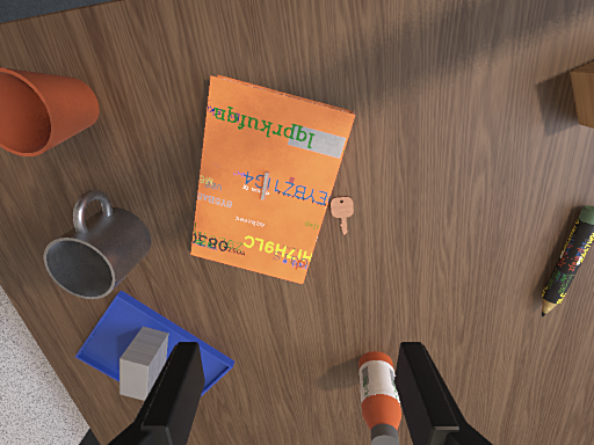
Seen from the camera, the book seen at column 240, row 165 lies at a depth of thirteen inches.
Comparing the key seen at column 342, row 210 and pixel column 71, row 0, the more distant object is pixel column 71, row 0.
For the block seen at column 143, row 363 versus the marker seen at column 570, row 260, the deeper object is the block.
Seen from the camera, the mug seen at column 104, row 236 lies at a depth of fourteen inches.
The cup seen at column 31, row 115 sits thirteen inches from the camera.
The bottle seen at column 379, row 398 sits sixteen inches from the camera.
The camera sees pixel column 560, row 195 at a depth of thirteen inches.
